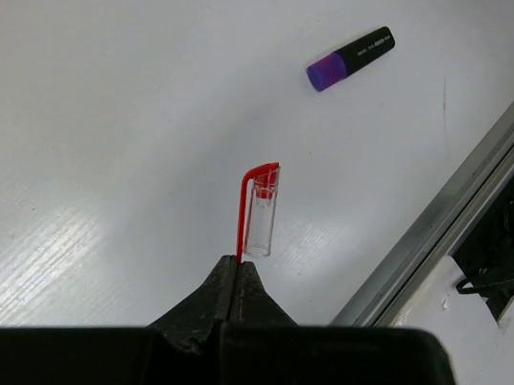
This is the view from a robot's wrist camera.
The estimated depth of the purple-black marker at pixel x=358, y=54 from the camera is 36.1 cm.
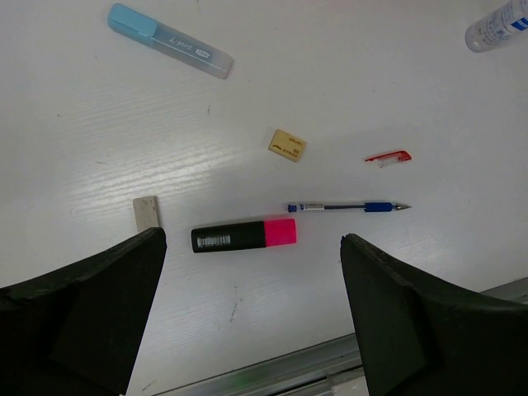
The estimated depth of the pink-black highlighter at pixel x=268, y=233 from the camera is 32.5 cm.
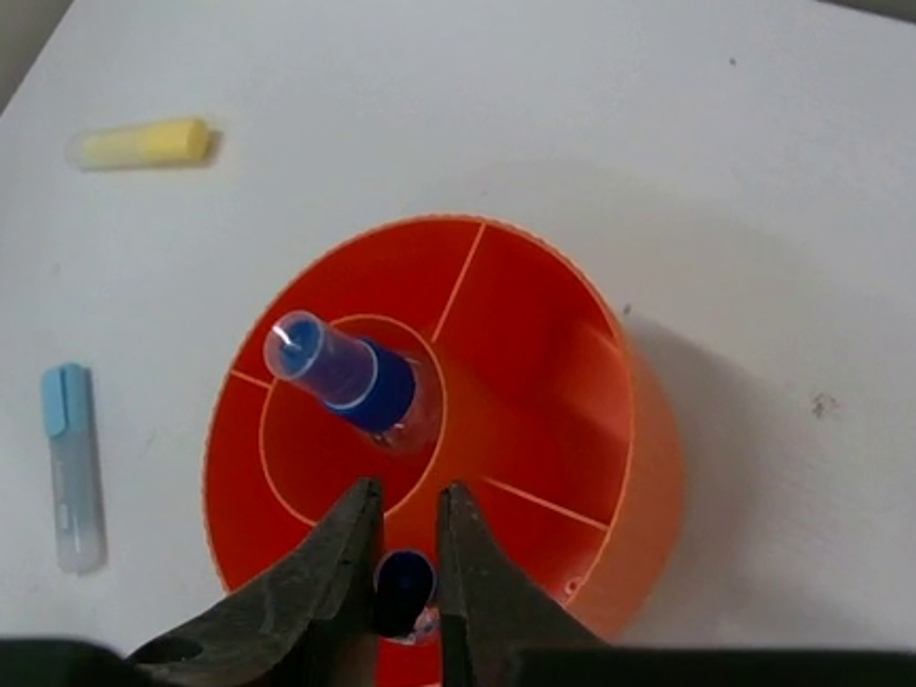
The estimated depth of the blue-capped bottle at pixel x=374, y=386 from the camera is 21.3 cm.
